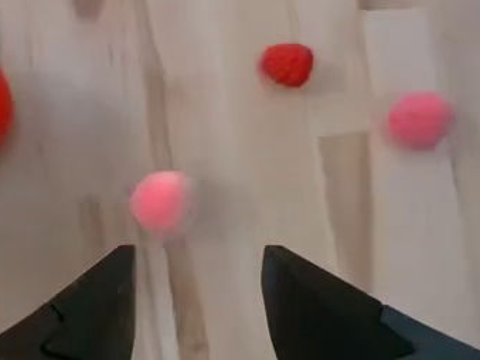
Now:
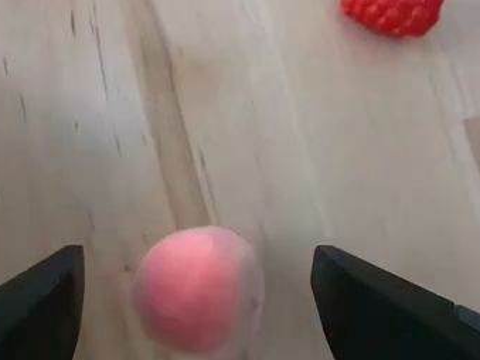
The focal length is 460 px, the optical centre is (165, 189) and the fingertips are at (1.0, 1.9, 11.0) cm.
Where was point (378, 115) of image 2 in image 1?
[272, 127]
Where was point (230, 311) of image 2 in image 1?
[181, 214]
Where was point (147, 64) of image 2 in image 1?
[150, 85]
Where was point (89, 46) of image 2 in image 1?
[119, 70]
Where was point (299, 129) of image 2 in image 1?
[229, 129]
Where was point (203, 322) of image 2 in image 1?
[167, 219]
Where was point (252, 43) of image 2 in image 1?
[209, 79]
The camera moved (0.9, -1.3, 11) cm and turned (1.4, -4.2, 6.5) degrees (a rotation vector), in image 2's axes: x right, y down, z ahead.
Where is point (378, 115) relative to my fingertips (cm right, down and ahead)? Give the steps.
Match in image 1: (272, 127)
Lens distortion: small
With the camera's turn undone = (272, 127) rotated by (-1.4, 4.2, -6.5) degrees = (300, 123)
Parallax in x = 300 − 378 = -78 px
Pixels from centre = 300 − 165 = 135 px
Depth = (focal length × move right − pixels from centre × move ahead) ÷ parallax = (460 × 0.9 − 135 × 11) ÷ (-78) = (414 − 1485) ÷ (-78) = -1071 ÷ (-78) = 13.7 cm
Right of the camera = (x − centre x) × depth ÷ focal length = (378 − 165) × 13.7 ÷ 460 = 6.3 cm
Down from the camera = (y − centre y) × depth ÷ focal length = (115 − 189) × 13.7 ÷ 460 = -2.2 cm
From the fingertips = (right, down, depth) − fingertips = (6.3, -2.2, 13.7) − (1.0, 1.9, 11.0) = (5.3, -4.1, 2.7) cm
Would closing now pinch that exact spot? no
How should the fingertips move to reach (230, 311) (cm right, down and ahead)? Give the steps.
Match in image 1: (181, 214)
Lens distortion: small
With the camera's turn undone = (181, 214) rotated by (-1.4, 4.2, -6.5) degrees = (218, 222)
Parallax in y = 222 − 311 = -89 px
Pixels from centre = 222 − 189 = 33 px
Depth = (focal length × move down − pixels from centre × move ahead) ÷ parallax = (460 × (-1.3) − 33 × 11) ÷ (-89) = (-598 − 363) ÷ (-89) = -961 ÷ (-89) = 10.8 cm
Right of the camera = (x − centre x) × depth ÷ focal length = (230 − 165) × 10.8 ÷ 460 = 1.5 cm
Down from the camera = (y − centre y) × depth ÷ focal length = (311 − 189) × 10.8 ÷ 460 = 2.9 cm
From the fingertips = (right, down, depth) − fingertips = (1.5, 2.9, 10.8) − (1.0, 1.9, 11.0) = (0.5, 1.0, -0.2) cm
Would closing now pinch that exact spot? yes
